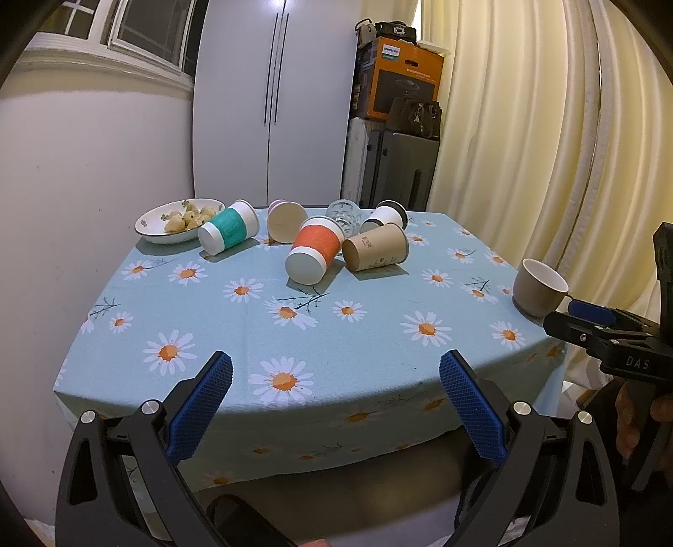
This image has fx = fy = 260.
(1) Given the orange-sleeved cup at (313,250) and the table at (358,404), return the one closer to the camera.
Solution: The table.
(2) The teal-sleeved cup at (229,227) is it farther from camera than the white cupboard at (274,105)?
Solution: No.
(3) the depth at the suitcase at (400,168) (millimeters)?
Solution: ~1226mm.
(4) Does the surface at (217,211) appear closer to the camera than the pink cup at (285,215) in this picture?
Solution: No.
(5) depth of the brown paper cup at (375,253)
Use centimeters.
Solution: ~38cm.
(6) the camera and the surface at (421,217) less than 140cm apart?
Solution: Yes.
